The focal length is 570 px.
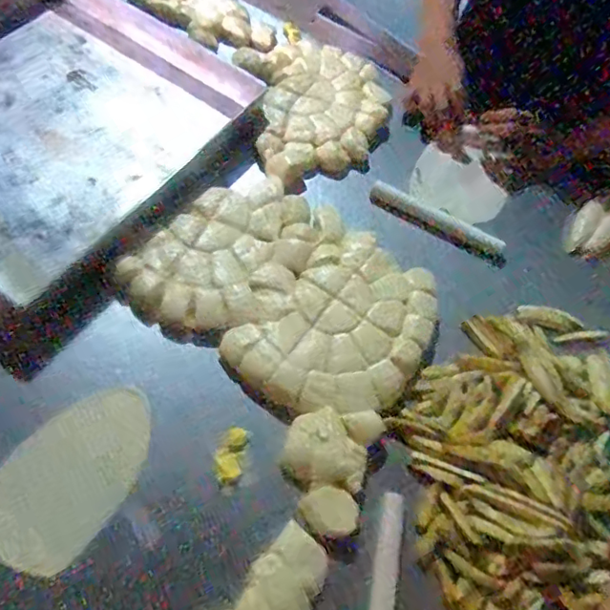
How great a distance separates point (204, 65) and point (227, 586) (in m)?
0.69

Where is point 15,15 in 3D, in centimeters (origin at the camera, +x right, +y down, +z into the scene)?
(-45.5, -45.5, 80.4)

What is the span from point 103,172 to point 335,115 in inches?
13.30

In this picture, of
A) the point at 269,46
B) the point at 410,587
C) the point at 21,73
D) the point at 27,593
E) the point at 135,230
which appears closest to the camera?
the point at 27,593

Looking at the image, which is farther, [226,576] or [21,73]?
[21,73]

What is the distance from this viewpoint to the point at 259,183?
736 millimetres

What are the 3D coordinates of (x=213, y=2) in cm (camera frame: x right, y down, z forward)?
(-15.6, -51.5, 90.4)

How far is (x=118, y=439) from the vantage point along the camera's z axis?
0.60m

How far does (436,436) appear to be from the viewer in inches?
24.98

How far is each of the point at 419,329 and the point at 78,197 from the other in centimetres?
45.3

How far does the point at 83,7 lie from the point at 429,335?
2.330ft

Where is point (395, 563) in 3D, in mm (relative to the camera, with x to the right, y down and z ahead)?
(82, 244, 587)

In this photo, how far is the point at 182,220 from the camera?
0.68 meters

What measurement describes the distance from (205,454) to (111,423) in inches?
4.19

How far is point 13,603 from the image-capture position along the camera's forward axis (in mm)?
511

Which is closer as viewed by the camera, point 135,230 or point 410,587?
point 410,587

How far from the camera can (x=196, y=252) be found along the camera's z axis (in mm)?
669

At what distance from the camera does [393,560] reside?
1.929 ft

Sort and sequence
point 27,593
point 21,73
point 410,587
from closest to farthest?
point 27,593 < point 410,587 < point 21,73

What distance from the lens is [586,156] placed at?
81.1 cm

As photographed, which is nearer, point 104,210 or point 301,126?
point 104,210

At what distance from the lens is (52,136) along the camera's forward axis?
0.73 metres

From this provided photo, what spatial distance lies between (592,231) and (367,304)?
0.34 metres
